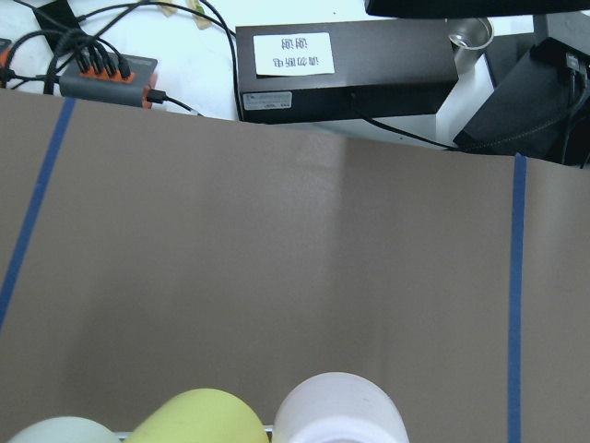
Which direction, left or right, would a camera pan that heads away from the black box at column 396, row 64?
Answer: left
Would pulling the black box at column 396, row 64 to the right bring it closer to the centre of the photo?
Answer: no
